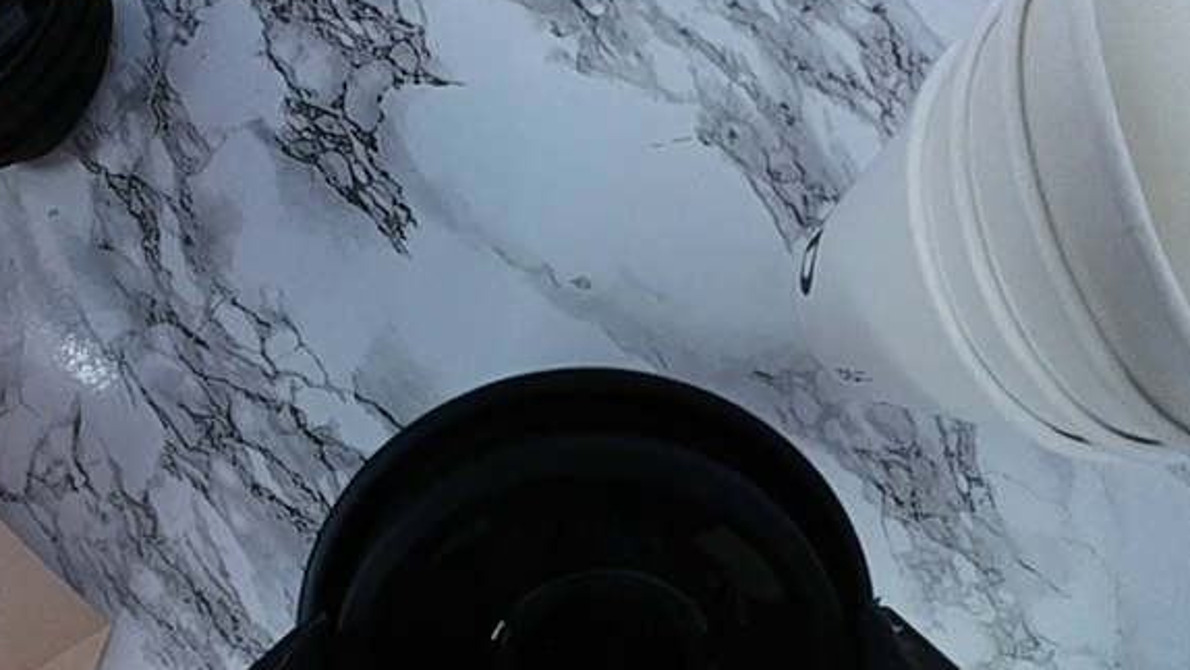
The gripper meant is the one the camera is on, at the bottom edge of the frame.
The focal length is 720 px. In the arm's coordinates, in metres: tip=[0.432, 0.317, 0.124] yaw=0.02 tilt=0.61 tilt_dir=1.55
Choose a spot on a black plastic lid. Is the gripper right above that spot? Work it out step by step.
Black plastic lid: pixel (30, 15)
Spot straight below the gripper: (598, 662)
Gap right in the image ≈ -0.201 m
Gap up in the image ≈ 0.170 m
Image right, in the arm's axes = (cos(yaw), sin(yaw)) = (cos(0.02), sin(0.02)) = (1.000, 0.020)
Image up, in the arm's axes = (-sin(yaw), cos(yaw)) = (-0.020, 1.000)
Move = gap right * image right + gap up * image up = -0.201 * (1.000, 0.020) + 0.170 * (-0.020, 1.000) = (-0.204, 0.166) m
Goal = tip + move = (0.432, 0.317) + (-0.204, 0.166) = (0.228, 0.483) m
Length of the move = sqrt((-0.204)^2 + 0.166^2) = 0.263 m
Lined up (within 0.02 m)? 0.263 >= 0.02, so no
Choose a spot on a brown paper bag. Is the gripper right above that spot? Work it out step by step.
Brown paper bag: pixel (23, 641)
Spot straight below the gripper: (598, 662)
Gap right in the image ≈ -0.214 m
Gap up in the image ≈ -0.060 m (measured parallel to the ground, though from here the point appears above the landing spot)
Image right, in the arm's axes = (cos(yaw), sin(yaw)) = (cos(0.02), sin(0.02)) = (1.000, 0.020)
Image up, in the arm's axes = (-sin(yaw), cos(yaw)) = (-0.020, 1.000)
Move = gap right * image right + gap up * image up = -0.214 * (1.000, 0.020) + (-0.060) * (-0.020, 1.000) = (-0.213, -0.064) m
Goal = tip + move = (0.432, 0.317) + (-0.213, -0.064) = (0.219, 0.253) m
Length of the move = sqrt((-0.213)^2 + (-0.064)^2) = 0.222 m
Lined up (within 0.02 m)? 0.222 >= 0.02, so no
